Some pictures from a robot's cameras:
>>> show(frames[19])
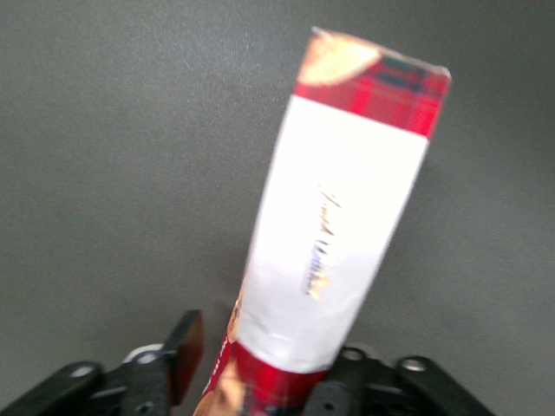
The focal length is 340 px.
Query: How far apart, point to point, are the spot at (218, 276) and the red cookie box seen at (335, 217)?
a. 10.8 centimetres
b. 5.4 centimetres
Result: a
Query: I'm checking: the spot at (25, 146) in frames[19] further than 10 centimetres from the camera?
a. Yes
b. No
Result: a
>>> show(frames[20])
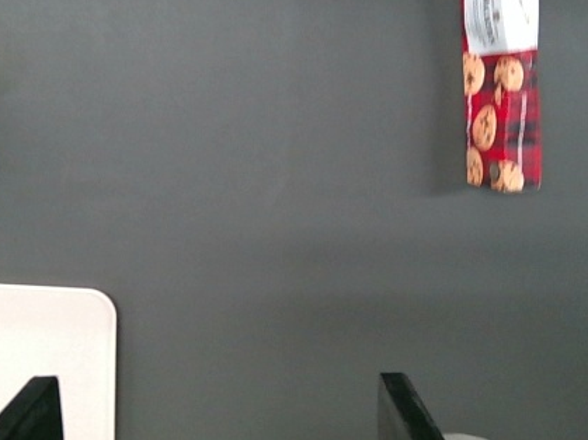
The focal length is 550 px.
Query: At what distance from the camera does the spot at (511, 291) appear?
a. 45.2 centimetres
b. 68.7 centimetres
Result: b
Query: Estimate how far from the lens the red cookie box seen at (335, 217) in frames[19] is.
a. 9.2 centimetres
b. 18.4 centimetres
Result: a
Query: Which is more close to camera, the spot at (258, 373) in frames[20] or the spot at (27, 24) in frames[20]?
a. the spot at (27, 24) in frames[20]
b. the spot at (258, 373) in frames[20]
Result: a
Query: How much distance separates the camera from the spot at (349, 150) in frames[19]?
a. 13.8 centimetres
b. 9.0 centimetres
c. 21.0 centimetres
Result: b
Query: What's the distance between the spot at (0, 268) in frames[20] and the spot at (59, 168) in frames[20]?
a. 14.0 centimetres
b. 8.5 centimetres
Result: a
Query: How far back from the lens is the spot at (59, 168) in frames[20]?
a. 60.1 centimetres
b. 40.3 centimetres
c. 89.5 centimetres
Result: a
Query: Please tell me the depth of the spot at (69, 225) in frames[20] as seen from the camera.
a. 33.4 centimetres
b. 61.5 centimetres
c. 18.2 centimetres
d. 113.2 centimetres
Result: b
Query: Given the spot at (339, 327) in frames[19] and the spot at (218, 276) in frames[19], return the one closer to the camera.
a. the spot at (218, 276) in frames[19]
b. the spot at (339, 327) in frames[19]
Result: b
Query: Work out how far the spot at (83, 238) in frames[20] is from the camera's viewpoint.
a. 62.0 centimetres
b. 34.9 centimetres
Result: a
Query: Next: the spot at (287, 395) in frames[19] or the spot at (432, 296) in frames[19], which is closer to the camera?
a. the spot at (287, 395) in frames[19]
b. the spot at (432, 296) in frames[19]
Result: a
